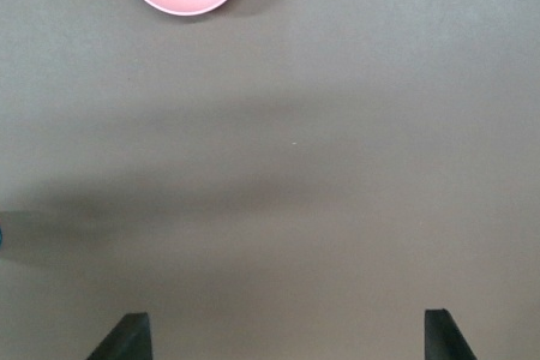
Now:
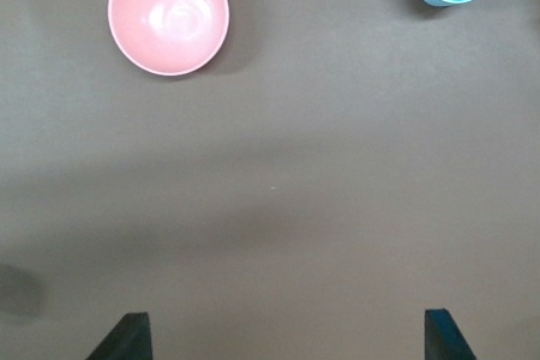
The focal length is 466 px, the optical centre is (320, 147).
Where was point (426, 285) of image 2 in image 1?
[455, 252]
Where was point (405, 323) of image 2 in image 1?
[429, 290]
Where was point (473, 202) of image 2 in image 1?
[512, 166]
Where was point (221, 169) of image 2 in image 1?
[239, 121]
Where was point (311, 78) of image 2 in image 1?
[340, 23]
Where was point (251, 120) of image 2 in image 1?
[272, 68]
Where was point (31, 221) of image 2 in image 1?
[39, 170]
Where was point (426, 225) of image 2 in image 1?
[459, 188]
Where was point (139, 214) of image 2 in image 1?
[152, 166]
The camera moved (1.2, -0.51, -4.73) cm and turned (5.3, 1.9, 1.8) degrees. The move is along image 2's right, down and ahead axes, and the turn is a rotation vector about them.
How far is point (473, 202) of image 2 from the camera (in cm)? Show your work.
Match in image 1: (512, 166)
Lens distortion: small
Without the rotation = (512, 166) rotated by (-5.3, -1.9, -1.8) degrees = (497, 203)
Shift in x = 497 - 473 = 24 px
Pixels from centre = 497 - 320 = 177 px
Depth = (focal length * move right - pixels from centre * move ahead) / shift = (466 * 1.2 - 177 * (-4.73)) / 24 = (559.2 - (-837.21)) / 24 = 1396.41 / 24 = 58.2 cm
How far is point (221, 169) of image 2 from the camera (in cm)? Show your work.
Match in image 1: (239, 121)
Lens distortion: small
Without the rotation = (239, 121) rotated by (-5.3, -1.9, -1.8) degrees = (223, 167)
Shift in x = 223 - 221 = 2 px, too small to triangulate
Estimated depth: about 58.4 cm
